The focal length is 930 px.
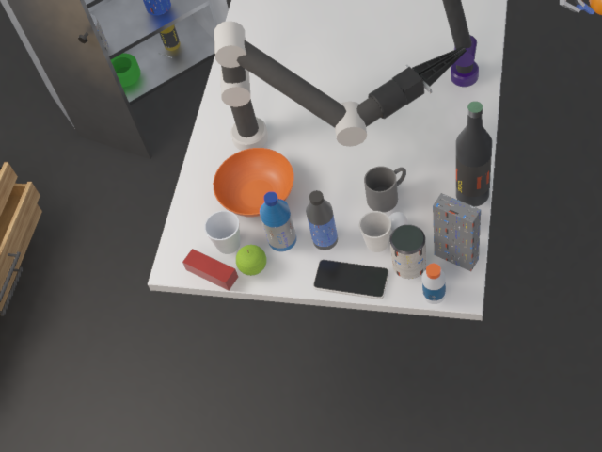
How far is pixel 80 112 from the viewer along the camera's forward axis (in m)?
3.027

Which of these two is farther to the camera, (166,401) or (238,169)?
(166,401)

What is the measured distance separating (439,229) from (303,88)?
42.1 cm

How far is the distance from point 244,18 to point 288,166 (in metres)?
0.565

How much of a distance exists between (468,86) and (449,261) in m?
0.499

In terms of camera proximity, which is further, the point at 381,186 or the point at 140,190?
the point at 140,190

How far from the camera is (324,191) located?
7.119ft

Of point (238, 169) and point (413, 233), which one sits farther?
point (238, 169)

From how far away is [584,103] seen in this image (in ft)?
9.735

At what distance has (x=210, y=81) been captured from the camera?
2.409 metres

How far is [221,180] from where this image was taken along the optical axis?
218.4cm

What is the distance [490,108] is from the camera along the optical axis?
88.07 inches

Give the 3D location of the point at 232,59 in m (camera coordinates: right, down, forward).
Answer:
(-0.147, -0.357, 2.006)

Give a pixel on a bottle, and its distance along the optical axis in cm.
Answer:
[473, 159], 194.6 cm

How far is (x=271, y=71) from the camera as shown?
2.003 m

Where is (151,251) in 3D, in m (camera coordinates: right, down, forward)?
(-0.461, 0.080, 2.880)

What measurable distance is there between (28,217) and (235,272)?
3.178 feet

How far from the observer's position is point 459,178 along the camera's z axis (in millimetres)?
2029
